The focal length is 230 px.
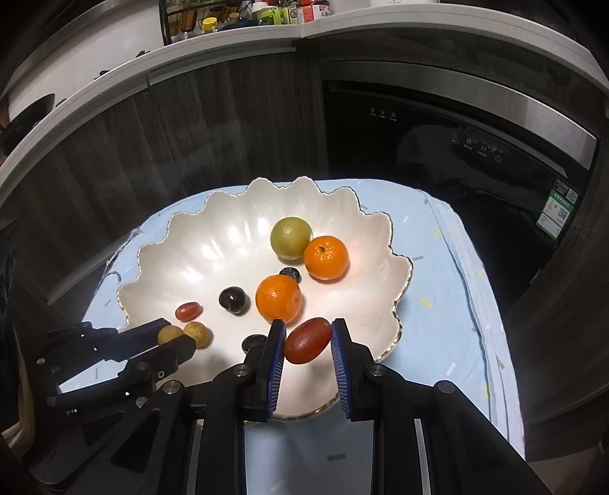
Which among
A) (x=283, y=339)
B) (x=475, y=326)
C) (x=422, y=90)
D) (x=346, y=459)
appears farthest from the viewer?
(x=422, y=90)

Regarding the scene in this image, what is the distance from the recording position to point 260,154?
1.843 feet

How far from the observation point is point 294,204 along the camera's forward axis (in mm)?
291

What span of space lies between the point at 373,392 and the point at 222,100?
58.2 cm

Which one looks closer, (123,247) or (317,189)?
(317,189)

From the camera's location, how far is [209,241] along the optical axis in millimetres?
291

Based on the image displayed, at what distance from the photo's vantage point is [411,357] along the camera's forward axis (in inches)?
7.25

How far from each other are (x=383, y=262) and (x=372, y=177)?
392 mm

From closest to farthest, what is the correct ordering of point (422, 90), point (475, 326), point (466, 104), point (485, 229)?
point (475, 326) → point (466, 104) → point (422, 90) → point (485, 229)

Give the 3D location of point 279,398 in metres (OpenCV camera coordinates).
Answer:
(-0.020, 0.102, 0.155)

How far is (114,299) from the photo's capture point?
0.263 m

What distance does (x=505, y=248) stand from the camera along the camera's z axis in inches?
11.55

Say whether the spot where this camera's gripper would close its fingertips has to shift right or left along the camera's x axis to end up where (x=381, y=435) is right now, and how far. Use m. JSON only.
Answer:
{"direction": "right", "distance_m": 0.018}

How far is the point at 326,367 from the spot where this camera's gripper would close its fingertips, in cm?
6.6

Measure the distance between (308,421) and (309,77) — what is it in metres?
0.696

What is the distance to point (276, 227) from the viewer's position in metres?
0.255

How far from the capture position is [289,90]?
1.569 ft

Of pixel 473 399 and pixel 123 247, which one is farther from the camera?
pixel 123 247

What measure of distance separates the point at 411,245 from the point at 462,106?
24.6 cm

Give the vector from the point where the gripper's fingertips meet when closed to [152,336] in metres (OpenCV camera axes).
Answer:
(-0.112, 0.016, 0.007)

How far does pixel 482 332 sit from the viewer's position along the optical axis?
17.9 centimetres

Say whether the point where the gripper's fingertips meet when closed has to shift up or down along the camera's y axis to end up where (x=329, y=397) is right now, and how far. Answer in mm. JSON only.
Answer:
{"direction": "down", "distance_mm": 41}

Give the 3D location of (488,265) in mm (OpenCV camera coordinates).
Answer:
(341, 3, 342)

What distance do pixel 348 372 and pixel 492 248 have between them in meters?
0.407

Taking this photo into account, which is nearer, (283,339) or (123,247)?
(283,339)

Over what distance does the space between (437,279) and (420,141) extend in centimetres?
27.7

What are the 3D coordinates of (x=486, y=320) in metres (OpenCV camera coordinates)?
(0.189, 0.060, 0.187)
